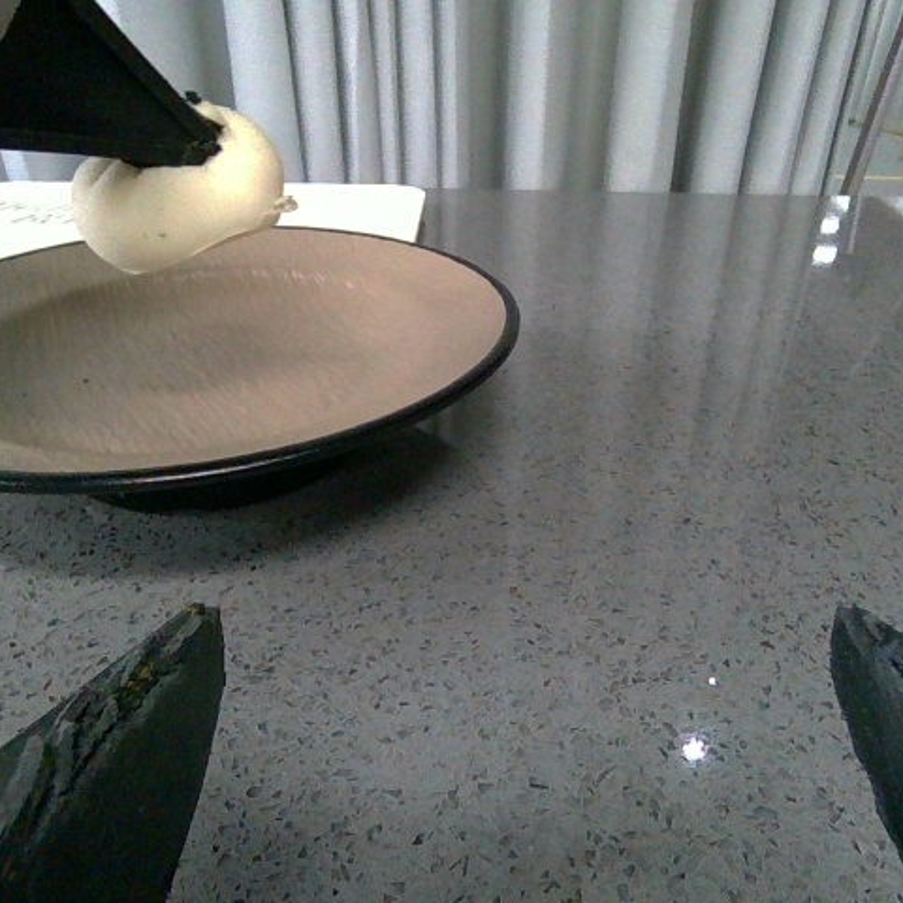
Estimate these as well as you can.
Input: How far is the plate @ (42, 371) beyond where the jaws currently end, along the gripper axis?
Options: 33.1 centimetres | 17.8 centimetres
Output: 17.8 centimetres
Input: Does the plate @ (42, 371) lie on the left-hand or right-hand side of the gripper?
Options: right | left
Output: left
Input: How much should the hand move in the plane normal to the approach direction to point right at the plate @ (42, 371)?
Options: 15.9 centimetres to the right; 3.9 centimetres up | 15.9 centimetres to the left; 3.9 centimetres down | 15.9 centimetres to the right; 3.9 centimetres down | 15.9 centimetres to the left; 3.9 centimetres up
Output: 15.9 centimetres to the left; 3.9 centimetres down
